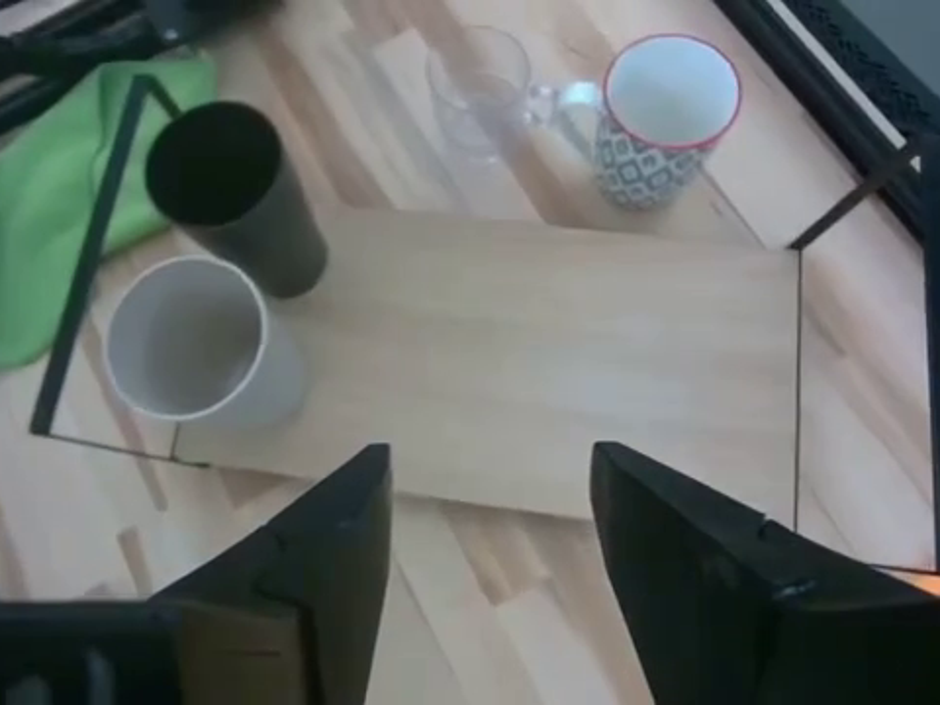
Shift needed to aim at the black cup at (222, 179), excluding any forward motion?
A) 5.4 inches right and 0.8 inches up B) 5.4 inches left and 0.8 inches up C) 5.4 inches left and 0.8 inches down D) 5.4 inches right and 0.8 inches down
B)
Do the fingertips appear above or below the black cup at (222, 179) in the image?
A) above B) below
B)
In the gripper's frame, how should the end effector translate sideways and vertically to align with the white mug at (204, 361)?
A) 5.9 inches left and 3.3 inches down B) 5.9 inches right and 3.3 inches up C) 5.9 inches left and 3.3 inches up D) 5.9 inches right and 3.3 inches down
A)
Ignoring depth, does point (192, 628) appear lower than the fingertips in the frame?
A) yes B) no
A)
